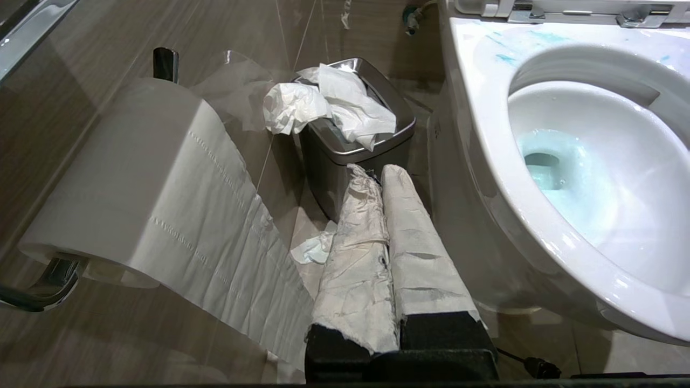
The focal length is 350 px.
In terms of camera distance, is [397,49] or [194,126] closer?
[194,126]

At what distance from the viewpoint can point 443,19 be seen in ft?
1.949

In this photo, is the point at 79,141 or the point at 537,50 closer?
the point at 79,141

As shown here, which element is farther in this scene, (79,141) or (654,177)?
(654,177)

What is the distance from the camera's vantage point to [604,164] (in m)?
0.584

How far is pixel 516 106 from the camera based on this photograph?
575 millimetres

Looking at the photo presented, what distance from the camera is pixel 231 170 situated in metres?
0.242

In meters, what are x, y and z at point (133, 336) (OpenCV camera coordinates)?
(-0.189, 0.122, 0.311)

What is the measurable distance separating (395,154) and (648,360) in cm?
62.4

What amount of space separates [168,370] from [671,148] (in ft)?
2.404

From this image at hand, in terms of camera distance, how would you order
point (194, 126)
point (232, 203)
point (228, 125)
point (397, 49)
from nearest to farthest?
point (194, 126), point (232, 203), point (228, 125), point (397, 49)

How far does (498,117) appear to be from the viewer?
0.454 metres

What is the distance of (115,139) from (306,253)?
64.0 centimetres

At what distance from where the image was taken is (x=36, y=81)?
19.9 centimetres

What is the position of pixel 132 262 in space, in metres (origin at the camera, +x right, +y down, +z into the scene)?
(-0.096, 0.028, 0.157)

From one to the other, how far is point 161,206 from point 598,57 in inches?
25.26

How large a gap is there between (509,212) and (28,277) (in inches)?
16.37

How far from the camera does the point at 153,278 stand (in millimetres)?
172

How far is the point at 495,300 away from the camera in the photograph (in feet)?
2.251

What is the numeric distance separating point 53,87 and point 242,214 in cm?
13.8

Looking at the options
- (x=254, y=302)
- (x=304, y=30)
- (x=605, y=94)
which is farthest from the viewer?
(x=304, y=30)

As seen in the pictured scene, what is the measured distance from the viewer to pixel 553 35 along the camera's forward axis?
1.759ft

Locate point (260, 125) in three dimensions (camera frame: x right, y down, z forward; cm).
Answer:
(-13.6, -11.8, 55.7)
